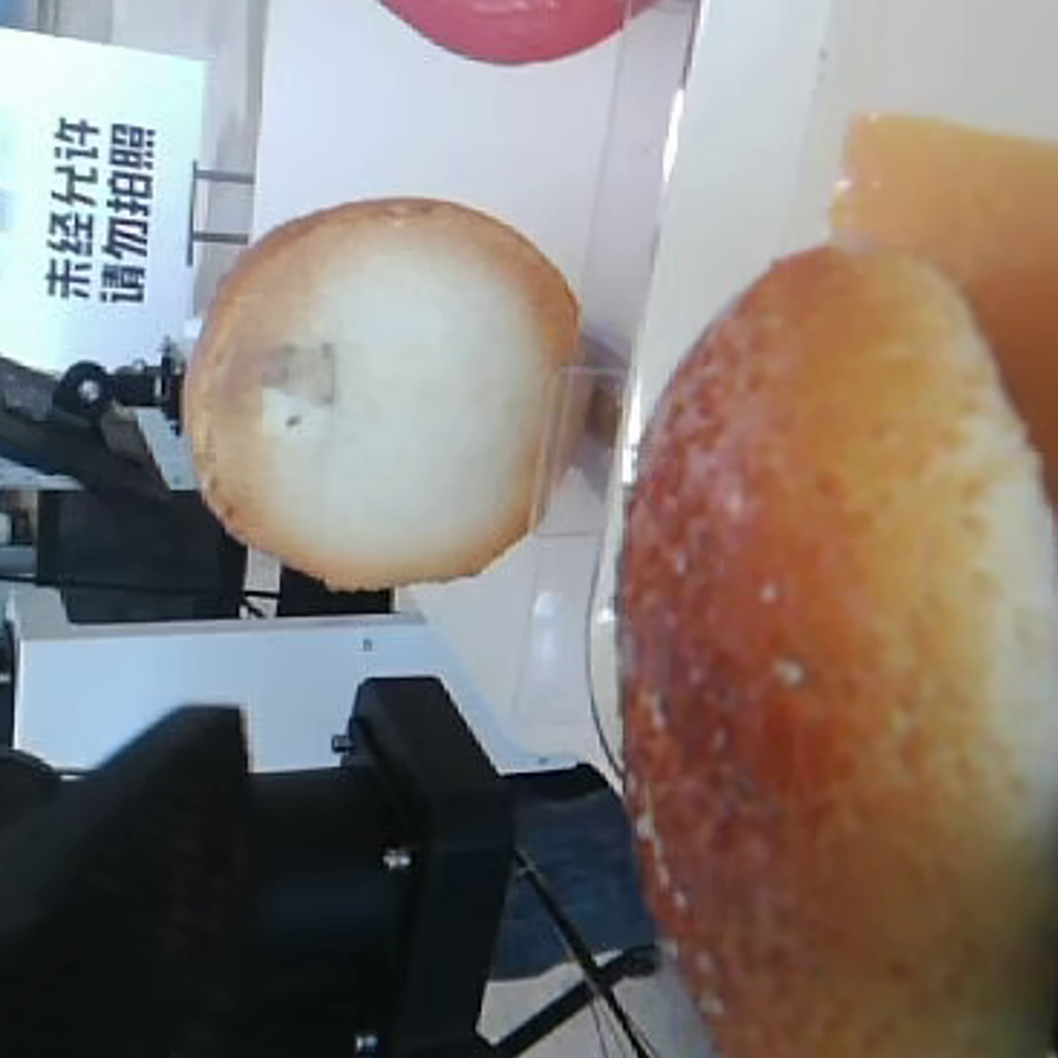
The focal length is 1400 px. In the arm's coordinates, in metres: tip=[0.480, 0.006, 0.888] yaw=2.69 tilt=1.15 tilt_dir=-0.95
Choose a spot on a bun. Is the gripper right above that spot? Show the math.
Bun: pixel (384, 350)
Going straight down, the gripper lands at: (672, 792)
Offset right in the picture ≈ -0.195 m
Offset up in the picture ≈ 0.073 m
Picture right, in the arm's axes = (cos(yaw), sin(yaw)) = (cos(2.69), sin(2.69)) = (-0.900, 0.436)
Picture up, in the arm's axes = (-sin(yaw), cos(yaw)) = (-0.436, -0.900)
Move = offset right × picture right + offset up × picture up = -0.195 × (-0.900, 0.436) + 0.073 × (-0.436, -0.900) = (0.144, -0.151) m
New position = tip + move = (0.480, 0.006) + (0.144, -0.151) = (0.624, -0.145) m
Distance to move = √(0.144² + (-0.151)²) = 0.209 m
Lined up (within 0.02 m)? 0.209 ≥ 0.02, so no
